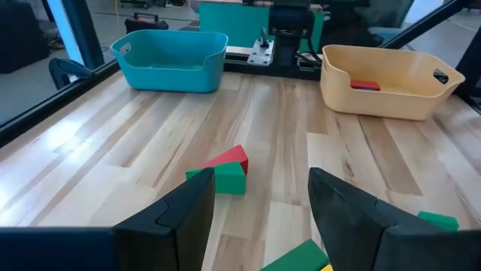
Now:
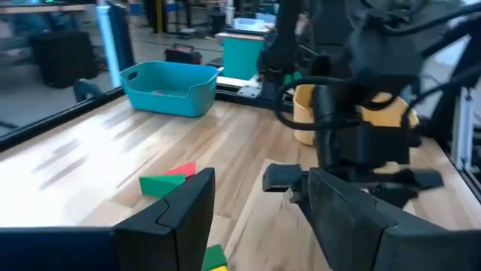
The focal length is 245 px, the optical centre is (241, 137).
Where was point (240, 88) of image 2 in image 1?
[247, 56]
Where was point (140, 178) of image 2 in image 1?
[187, 173]
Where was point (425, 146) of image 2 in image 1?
[453, 104]
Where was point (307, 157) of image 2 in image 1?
[347, 127]
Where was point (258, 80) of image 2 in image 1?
[262, 45]
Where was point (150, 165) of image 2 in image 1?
[182, 153]
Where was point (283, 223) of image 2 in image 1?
hidden
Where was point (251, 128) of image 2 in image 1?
[276, 100]
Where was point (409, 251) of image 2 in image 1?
on the gripper
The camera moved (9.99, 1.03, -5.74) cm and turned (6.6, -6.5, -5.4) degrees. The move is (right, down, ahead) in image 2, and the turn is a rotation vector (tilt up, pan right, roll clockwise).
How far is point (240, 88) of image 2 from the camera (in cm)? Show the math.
Match in image 1: (247, 56)
Lens distortion: small
Without the rotation = (247, 56) rotated by (-6.6, 6.5, 5.4) degrees = (281, 88)
Parallax in x = 281 - 240 = 41 px
Pixels from centre = 281 - 241 = 40 px
Depth = (focal length × move right - pixels from centre × move ahead) / parallax = (245 × 9.99 - 40 × (-5.74)) / 41 = (2447.55 - (-229.6)) / 41 = 2677.15 / 41 = 65.3 cm
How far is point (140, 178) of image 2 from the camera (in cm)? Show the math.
Match in image 1: (187, 173)
Lens distortion: small
Without the rotation = (187, 173) rotated by (-6.6, 6.5, 5.4) degrees = (210, 197)
Parallax in x = 210 - 140 = 70 px
Pixels from centre = 210 - 241 = -31 px
Depth = (focal length × move right - pixels from centre × move ahead) / parallax = (245 × 9.99 - (-31) × (-5.74)) / 70 = (2447.55 - 177.94) / 70 = 2269.61 / 70 = 32.4 cm
